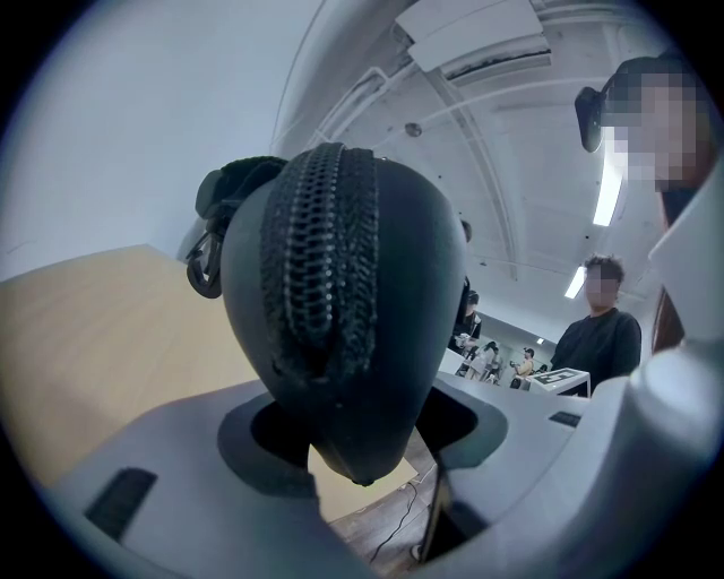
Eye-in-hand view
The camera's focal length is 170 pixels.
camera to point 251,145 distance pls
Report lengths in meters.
around 1.147 m
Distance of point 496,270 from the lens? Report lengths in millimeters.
around 3946 mm
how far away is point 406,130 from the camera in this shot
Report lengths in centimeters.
around 147.2 cm
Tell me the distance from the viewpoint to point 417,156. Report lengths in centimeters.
around 250.7 cm
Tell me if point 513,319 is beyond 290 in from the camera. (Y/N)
N
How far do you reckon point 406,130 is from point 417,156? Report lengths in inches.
around 49.9 in
